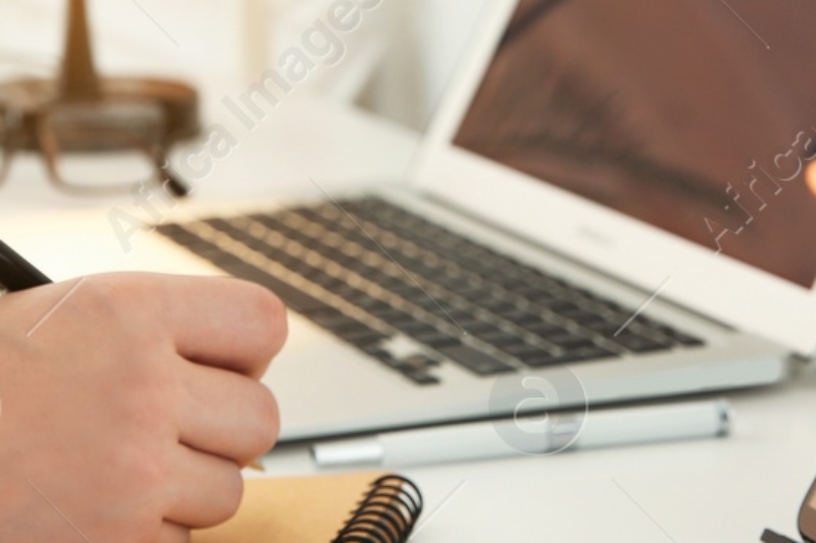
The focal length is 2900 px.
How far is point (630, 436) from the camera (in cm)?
90.6
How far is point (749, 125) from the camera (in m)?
1.026
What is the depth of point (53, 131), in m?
1.254
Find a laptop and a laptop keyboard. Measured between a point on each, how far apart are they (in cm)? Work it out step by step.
Laptop: pixel (650, 93), depth ≈ 108.0 cm
Laptop keyboard: pixel (420, 289), depth ≈ 101.5 cm
Offset in the image plane ≈ 11.3 cm
Depth offset = 108.0 - 101.5 = 6.5 cm
Total distance = √(offset in the image plane² + depth offset²) = √(11.3² + 6.5²) = 13.0 cm
